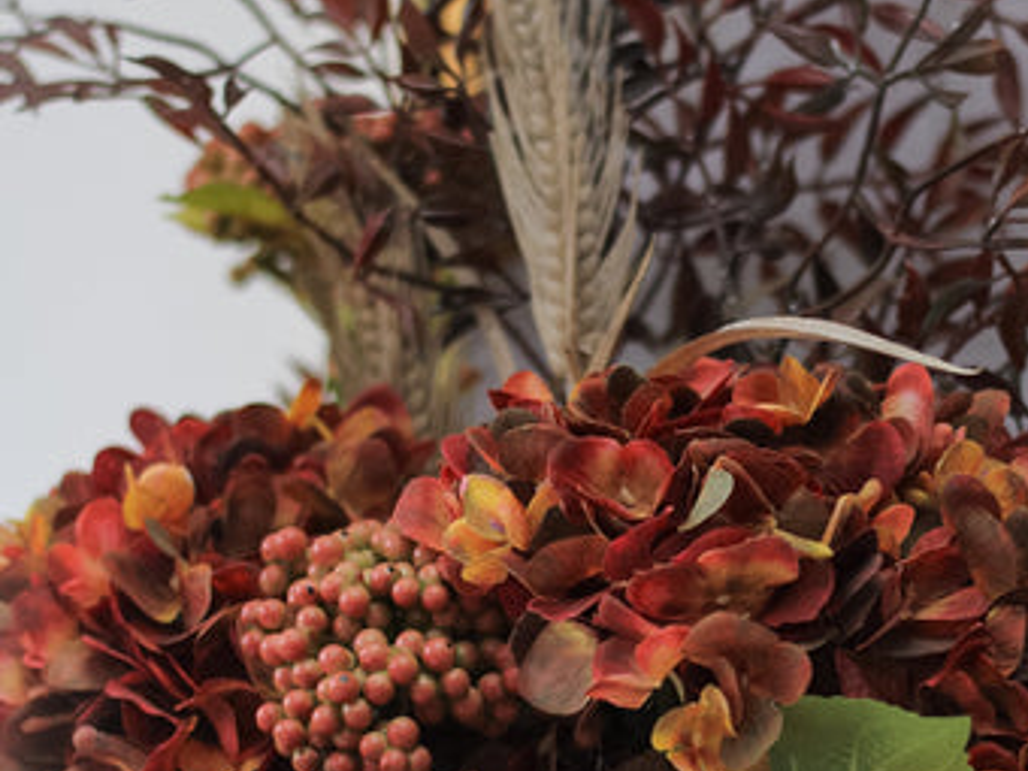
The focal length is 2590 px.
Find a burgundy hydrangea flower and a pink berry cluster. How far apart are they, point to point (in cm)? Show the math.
Burgundy hydrangea flower: at (811, 591), depth ≈ 52.5 cm
Pink berry cluster: at (370, 654), depth ≈ 55.3 cm
Difference across the image ≈ 9.3 cm
Depth difference = 55.3 - 52.5 = 2.8 cm
Straight-line distance = sqrt(difference across the image^2 + depth difference^2) = sqrt(9.3^2 + 2.8^2) = 9.7 cm
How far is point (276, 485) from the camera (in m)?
0.623
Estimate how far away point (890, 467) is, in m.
0.547
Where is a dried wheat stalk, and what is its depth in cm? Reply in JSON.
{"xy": [557, 140], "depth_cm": 64.4}
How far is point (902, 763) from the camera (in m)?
0.532
